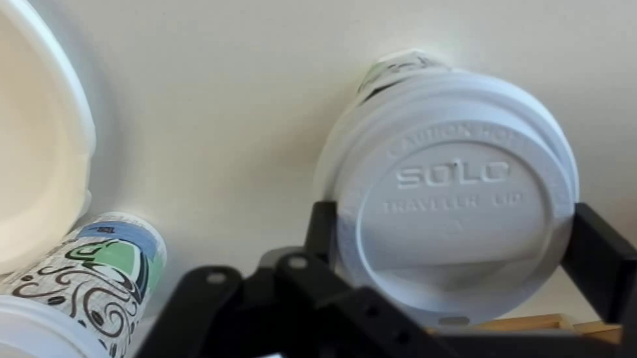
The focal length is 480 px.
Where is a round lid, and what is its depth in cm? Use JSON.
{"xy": [449, 177], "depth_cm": 15.1}
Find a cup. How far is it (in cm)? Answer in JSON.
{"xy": [33, 339], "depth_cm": 21.5}
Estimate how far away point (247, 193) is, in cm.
31.9
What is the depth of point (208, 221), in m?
0.329
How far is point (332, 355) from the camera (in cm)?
9.8
